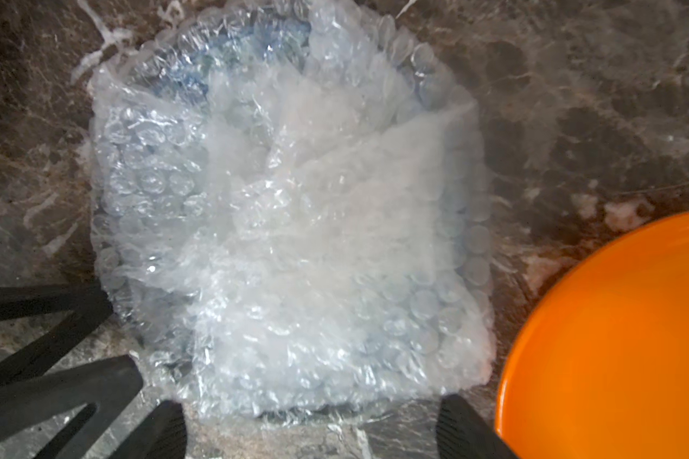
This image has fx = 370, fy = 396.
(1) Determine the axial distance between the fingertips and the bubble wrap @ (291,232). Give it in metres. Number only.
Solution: 0.044
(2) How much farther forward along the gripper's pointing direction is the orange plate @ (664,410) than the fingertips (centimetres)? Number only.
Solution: 3.6
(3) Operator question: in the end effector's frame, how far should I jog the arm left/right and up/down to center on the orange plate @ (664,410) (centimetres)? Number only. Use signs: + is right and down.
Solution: +14.2, +4.5
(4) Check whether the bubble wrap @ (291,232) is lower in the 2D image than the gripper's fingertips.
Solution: no
